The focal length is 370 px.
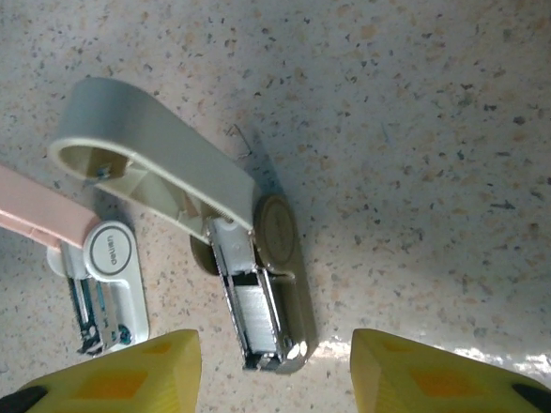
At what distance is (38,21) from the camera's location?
17.1cm

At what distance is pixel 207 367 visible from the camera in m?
0.16

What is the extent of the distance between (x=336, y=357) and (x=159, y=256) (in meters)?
0.09

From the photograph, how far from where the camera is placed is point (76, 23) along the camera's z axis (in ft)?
0.53

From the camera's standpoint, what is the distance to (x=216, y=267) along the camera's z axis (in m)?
0.12

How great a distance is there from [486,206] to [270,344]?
0.256ft

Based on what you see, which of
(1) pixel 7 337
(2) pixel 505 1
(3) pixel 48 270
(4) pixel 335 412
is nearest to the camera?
(2) pixel 505 1

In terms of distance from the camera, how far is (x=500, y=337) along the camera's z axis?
0.11 metres

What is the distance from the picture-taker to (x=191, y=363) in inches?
3.30

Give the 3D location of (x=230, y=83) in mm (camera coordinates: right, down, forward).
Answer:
(-16, -44, 132)

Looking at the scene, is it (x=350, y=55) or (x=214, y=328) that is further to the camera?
(x=214, y=328)

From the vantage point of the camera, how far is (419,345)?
0.257 ft

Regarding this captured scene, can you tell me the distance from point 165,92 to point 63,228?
6.5 centimetres

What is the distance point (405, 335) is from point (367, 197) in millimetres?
46

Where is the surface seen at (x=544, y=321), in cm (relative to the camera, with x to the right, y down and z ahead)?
(7.4, 3.2, 10.1)

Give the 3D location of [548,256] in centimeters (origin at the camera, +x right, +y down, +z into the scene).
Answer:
(7.3, 1.3, 9.8)

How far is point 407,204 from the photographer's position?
0.367 ft

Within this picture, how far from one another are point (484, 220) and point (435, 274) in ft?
0.07

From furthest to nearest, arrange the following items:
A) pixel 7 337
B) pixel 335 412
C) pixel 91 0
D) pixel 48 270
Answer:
pixel 7 337
pixel 48 270
pixel 91 0
pixel 335 412

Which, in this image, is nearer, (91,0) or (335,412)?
(335,412)

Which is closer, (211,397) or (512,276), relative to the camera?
(512,276)

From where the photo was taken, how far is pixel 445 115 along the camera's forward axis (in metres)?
0.10
